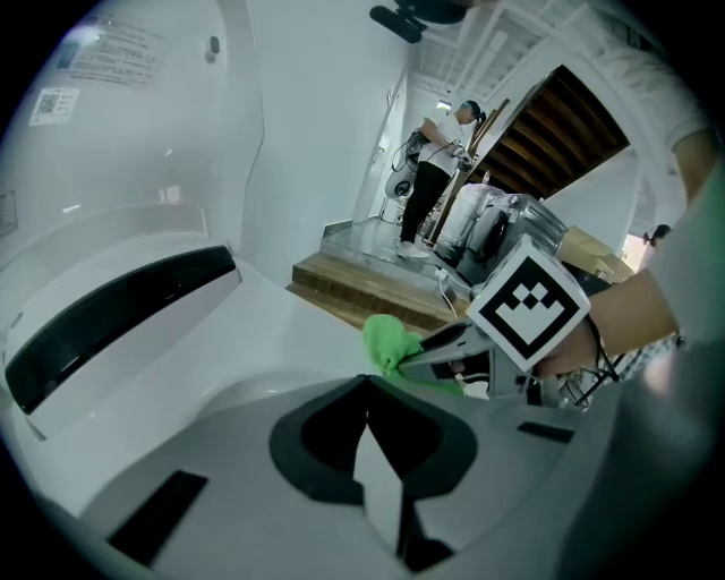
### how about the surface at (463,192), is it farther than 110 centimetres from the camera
yes

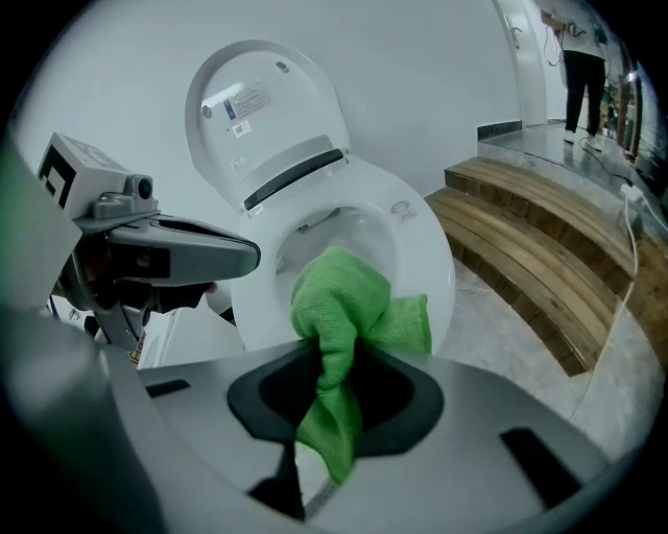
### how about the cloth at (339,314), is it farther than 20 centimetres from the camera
no

